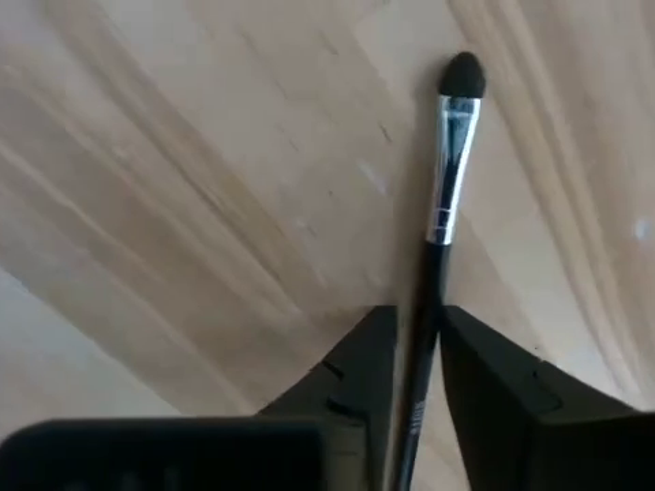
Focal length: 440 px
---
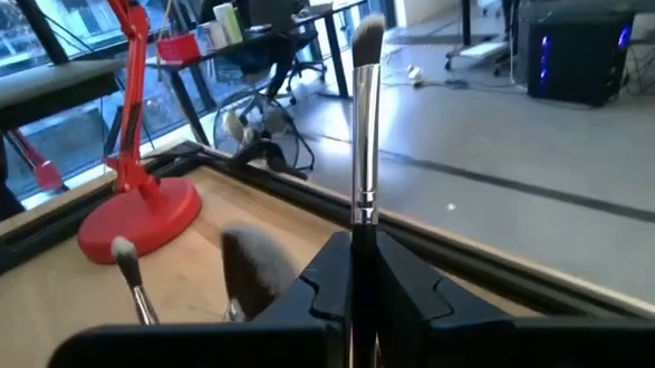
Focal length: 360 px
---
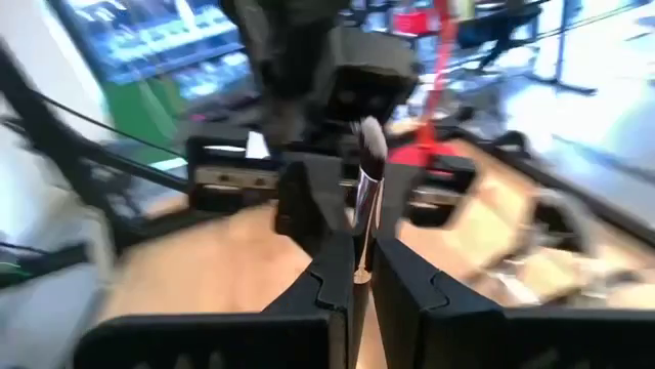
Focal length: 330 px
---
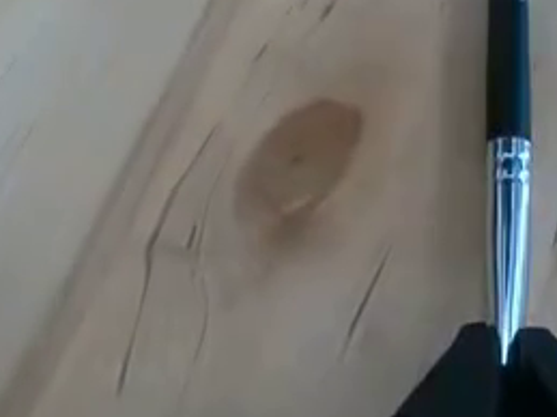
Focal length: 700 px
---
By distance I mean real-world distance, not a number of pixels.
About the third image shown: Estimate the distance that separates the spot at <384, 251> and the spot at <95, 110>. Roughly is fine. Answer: 3692 millimeters
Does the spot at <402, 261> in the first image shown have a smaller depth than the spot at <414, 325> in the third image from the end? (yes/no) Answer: No
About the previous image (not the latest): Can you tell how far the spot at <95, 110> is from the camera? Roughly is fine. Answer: 2993 millimeters
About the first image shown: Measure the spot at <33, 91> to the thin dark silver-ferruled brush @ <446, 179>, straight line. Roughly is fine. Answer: 69 millimeters
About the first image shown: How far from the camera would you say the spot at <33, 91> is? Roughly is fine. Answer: 76 millimeters
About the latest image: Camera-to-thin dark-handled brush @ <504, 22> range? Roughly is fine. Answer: 111 millimeters
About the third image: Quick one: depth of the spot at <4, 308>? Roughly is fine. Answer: 585 millimeters
